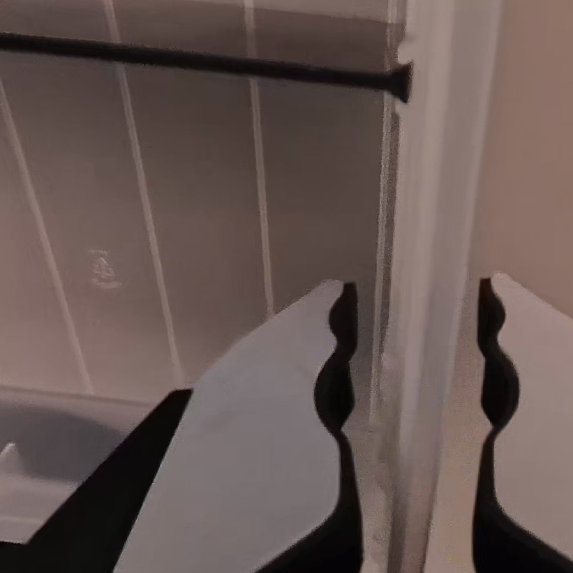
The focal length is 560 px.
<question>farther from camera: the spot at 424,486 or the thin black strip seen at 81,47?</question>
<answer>The thin black strip seen at 81,47</answer>
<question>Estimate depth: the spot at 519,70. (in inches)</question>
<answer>Roughly 5.2 inches</answer>
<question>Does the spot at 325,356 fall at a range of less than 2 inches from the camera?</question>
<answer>No</answer>
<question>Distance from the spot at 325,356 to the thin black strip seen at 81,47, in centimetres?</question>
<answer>Roughly 9.2 centimetres</answer>
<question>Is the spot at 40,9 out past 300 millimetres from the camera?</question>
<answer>No</answer>
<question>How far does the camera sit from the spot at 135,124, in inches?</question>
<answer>Roughly 6.7 inches</answer>
